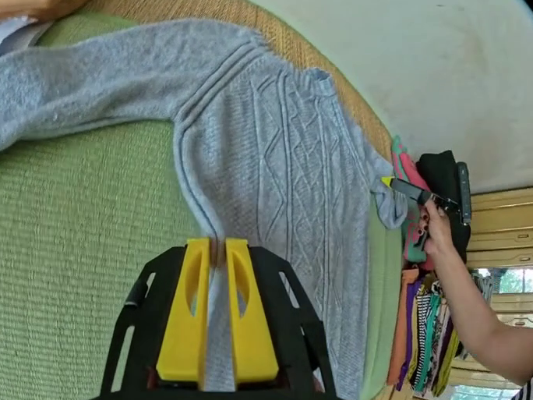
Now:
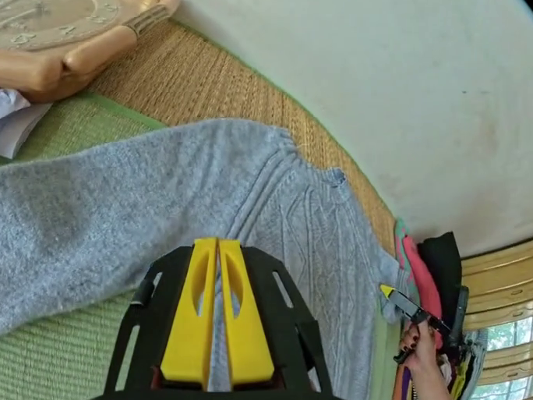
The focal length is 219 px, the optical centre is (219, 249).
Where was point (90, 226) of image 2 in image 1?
[84, 83]
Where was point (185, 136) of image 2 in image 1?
[160, 29]
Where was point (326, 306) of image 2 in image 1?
[307, 176]
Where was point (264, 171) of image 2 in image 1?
[235, 54]
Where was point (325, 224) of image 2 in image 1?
[302, 107]
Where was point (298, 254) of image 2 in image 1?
[269, 121]
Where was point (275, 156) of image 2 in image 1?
[246, 45]
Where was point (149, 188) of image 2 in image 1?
[130, 60]
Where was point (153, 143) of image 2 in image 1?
[133, 34]
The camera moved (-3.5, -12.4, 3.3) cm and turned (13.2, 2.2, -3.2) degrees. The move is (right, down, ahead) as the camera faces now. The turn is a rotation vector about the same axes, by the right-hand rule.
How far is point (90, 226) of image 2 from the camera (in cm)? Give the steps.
Same point in image 1: (84, 83)
Lens distortion: too large to triangulate
Depth by eye ≈ 16.6 cm
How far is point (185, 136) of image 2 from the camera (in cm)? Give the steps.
Same point in image 1: (160, 29)
Lens distortion: too large to triangulate
Depth by eye ≈ 23.1 cm
